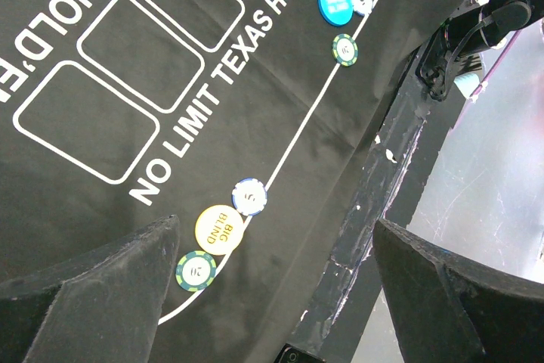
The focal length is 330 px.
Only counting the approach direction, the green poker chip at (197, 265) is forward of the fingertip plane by 6.3 centimetres.
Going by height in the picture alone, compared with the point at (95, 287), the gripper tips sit higher.
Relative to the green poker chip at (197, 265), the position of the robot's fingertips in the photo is higher.
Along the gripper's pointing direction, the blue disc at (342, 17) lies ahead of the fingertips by 33.7 centimetres.
